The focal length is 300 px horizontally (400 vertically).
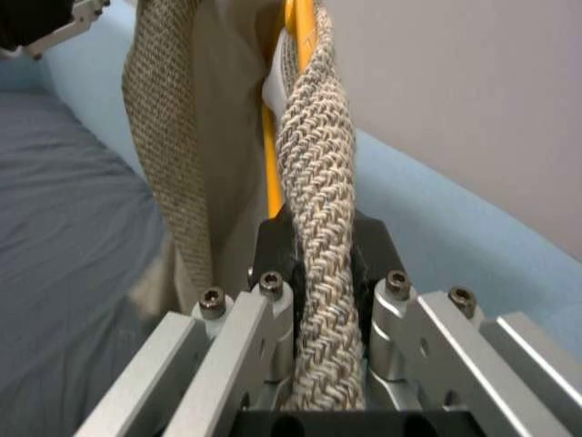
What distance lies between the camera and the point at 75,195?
83.0 centimetres

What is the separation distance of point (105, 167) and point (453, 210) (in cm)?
101.6

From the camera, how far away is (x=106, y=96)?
1032mm

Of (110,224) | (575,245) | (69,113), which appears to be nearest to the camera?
(575,245)

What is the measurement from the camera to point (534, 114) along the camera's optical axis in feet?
1.70

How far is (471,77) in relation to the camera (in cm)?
55.5

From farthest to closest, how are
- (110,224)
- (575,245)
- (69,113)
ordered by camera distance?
(69,113), (110,224), (575,245)

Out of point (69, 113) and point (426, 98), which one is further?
point (69, 113)

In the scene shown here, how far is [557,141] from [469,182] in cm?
14.3

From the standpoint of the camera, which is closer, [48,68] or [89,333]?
[89,333]

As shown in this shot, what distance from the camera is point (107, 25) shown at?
3.092 feet

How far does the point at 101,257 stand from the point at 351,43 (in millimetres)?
698

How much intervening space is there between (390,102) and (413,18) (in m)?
0.13

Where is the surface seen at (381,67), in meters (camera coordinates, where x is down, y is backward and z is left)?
(-0.245, -0.641, -0.203)

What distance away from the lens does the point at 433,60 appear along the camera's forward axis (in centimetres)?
58.2

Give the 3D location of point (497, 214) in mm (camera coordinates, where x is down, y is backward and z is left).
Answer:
(-5, -539, -386)

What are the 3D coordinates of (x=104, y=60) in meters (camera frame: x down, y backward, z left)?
(-0.400, -0.994, 0.624)

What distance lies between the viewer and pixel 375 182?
58.6 centimetres

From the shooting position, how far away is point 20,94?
45.48 inches

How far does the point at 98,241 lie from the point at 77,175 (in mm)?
270

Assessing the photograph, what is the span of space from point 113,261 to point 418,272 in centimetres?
69.1

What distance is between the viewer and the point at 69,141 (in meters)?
1.02

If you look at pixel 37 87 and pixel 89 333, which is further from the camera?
pixel 37 87
